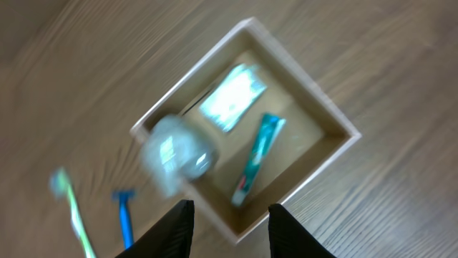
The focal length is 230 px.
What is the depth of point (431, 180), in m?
0.350
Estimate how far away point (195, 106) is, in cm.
37.4
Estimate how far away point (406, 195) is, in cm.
35.3
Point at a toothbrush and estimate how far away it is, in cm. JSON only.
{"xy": [59, 181], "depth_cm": 39.1}
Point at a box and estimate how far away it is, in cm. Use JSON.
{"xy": [318, 133], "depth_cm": 36.1}
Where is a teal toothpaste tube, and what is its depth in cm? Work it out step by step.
Pixel: (273, 122)
Opposite edges: (231, 202), (276, 116)
Size in pixels = √((276 − 231)² + (202 − 116)²) = 97 px
Physical size ≈ 15.0 cm
Depth = focal length × physical size ÷ size in pixels = 230 × 15.0 ÷ 97 = 35.6 cm
